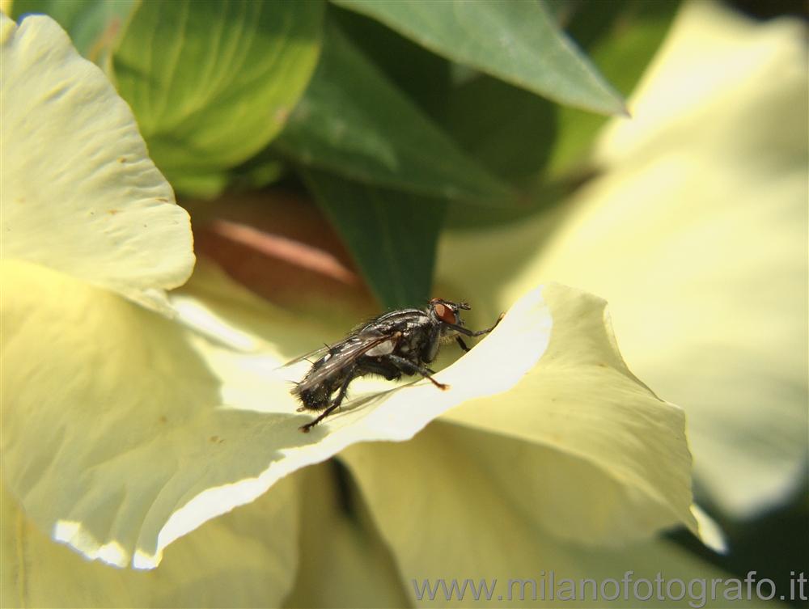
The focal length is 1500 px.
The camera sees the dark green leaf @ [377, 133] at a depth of 9.2 cm.
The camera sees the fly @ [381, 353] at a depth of 8.6 cm.
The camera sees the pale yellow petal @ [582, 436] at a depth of 8.1 cm.
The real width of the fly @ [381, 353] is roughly 0.4 cm.
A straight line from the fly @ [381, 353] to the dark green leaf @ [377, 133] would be 1.5 cm long.
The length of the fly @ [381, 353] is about 1.3 cm.
